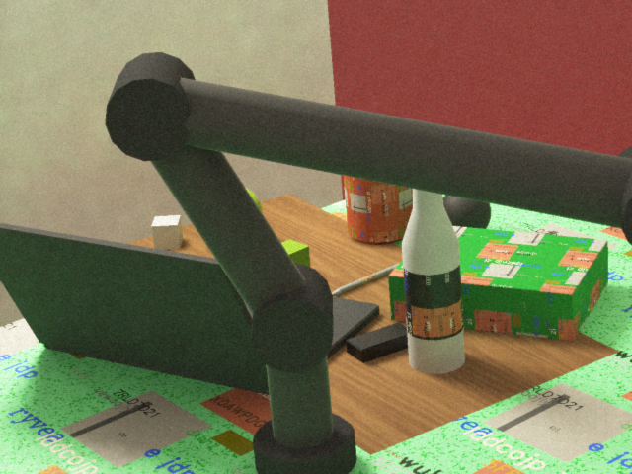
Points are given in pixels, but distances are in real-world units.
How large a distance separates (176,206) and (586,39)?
3.630m

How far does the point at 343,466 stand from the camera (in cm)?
151.5

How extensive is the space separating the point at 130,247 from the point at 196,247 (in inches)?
19.15

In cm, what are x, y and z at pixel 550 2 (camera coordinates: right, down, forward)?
(90.4, -90.4, 620.6)

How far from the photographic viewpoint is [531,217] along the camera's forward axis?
2.085m

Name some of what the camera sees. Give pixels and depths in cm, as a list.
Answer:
- box [522, 282]: 176.4 cm
- bottle [433, 287]: 166.6 cm

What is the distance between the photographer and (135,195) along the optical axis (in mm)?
2267

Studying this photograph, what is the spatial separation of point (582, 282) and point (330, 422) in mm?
387

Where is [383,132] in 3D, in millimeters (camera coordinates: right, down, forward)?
(56, -86, 1332)

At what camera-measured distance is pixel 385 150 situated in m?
1.329

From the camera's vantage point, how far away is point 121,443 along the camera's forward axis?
63.77 inches

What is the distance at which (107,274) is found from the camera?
1649 mm

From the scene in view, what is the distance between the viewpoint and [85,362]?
5.892ft

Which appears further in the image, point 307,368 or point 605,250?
point 605,250

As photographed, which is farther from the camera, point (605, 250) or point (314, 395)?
point (605, 250)

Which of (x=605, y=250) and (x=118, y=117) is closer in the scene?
(x=118, y=117)

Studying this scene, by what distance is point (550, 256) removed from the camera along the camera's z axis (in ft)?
5.987

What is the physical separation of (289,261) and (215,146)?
14.3cm
